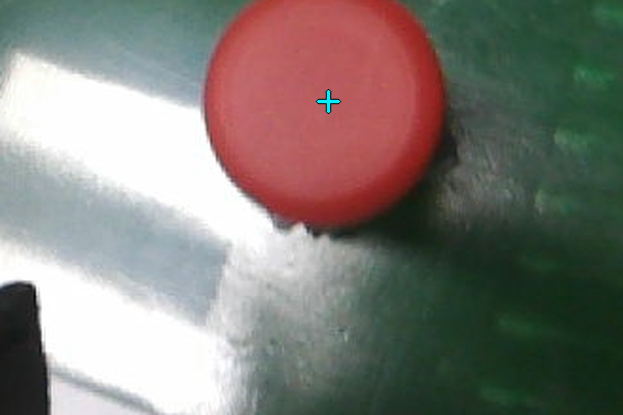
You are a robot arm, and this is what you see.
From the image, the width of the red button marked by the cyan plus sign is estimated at 4.0 centimetres.
